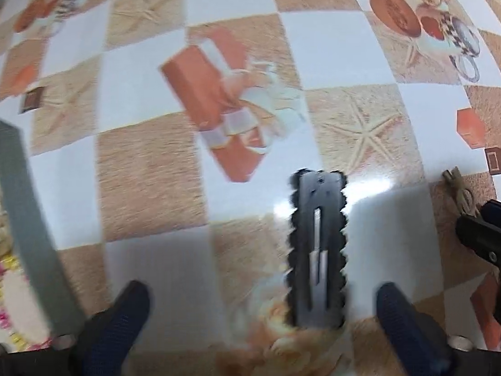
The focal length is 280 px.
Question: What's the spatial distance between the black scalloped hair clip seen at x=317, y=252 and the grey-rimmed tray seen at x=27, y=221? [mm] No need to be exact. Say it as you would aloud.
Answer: one hundred sixty-nine millimetres

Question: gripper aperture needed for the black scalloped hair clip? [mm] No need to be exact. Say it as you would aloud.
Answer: twenty-seven millimetres

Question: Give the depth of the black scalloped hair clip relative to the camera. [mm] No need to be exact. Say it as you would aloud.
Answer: one hundred thirty-seven millimetres

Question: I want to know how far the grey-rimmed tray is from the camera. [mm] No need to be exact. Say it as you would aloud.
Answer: one hundred twenty-five millimetres

